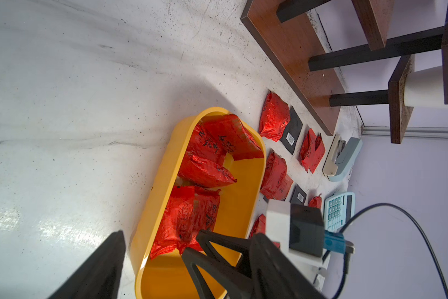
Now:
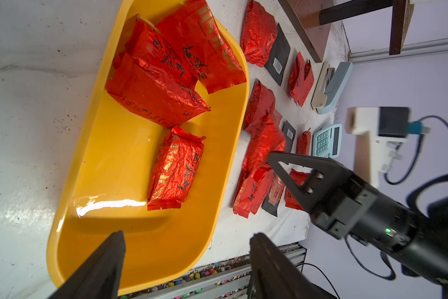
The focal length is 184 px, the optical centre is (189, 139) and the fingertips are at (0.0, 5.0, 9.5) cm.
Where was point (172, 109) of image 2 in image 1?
[209, 182]
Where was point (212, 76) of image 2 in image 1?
[238, 151]
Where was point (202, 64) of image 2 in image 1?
[231, 145]
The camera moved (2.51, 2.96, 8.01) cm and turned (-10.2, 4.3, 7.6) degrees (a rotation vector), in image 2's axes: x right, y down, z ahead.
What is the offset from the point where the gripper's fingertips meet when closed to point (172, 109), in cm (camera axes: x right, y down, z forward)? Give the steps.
Same point in image 1: (209, 182)
Lens distortion: small, but non-square pixels can throw off triangulation
Depth ≈ 18.3 cm
Right of the camera ≈ -1.8 cm
Down from the camera ≈ -2.7 cm
From the fingertips = (right, down, depth) - fingertips = (-1.8, -2.7, 18.3) - (0.0, 5.0, 9.5) = (-1.8, -7.7, 8.8) cm
Between the fingers? no
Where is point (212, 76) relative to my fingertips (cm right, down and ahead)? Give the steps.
Same point in image 1: (238, 151)
Lens distortion: small, but non-square pixels can throw off triangulation
Depth ≈ 22.6 cm
Right of the camera ≈ 2.8 cm
Down from the camera ≈ -7.2 cm
From the fingertips = (right, down, depth) - fingertips = (2.8, -7.2, 22.6) - (0.0, 5.0, 9.5) = (2.8, -12.2, 13.1) cm
Between the fingers? no
